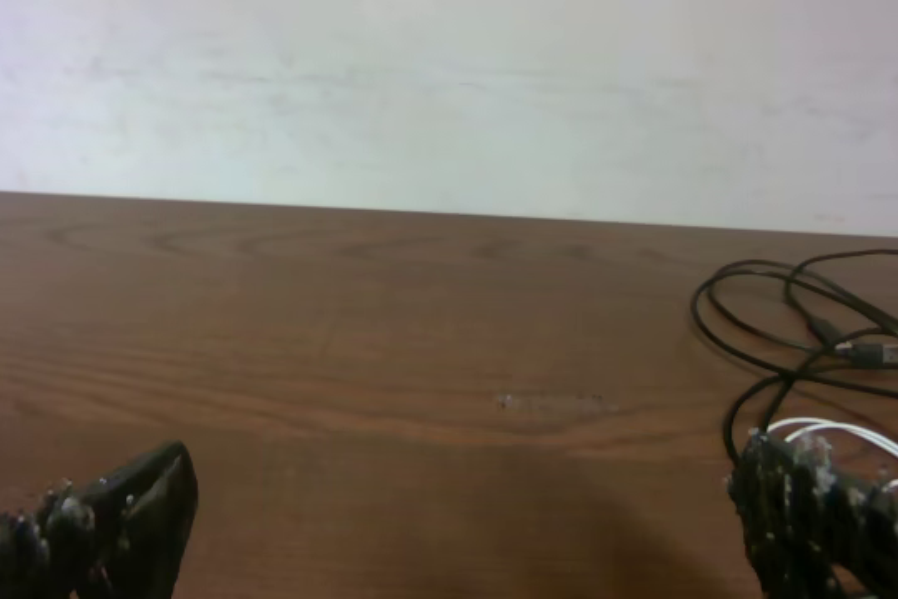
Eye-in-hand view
Laterally, the plug seen at <872, 351> lies away from the gripper tips by 31.9 cm right.
